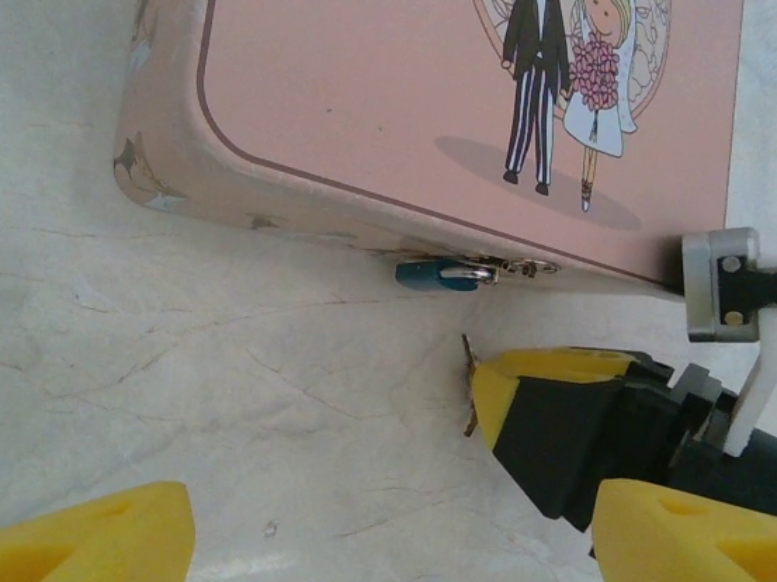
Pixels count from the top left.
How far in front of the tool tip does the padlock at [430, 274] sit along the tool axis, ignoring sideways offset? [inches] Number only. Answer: 5.1
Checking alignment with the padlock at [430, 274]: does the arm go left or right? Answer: right
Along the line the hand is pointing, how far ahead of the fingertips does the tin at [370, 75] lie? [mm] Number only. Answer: 76
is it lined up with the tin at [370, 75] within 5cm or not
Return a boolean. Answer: False
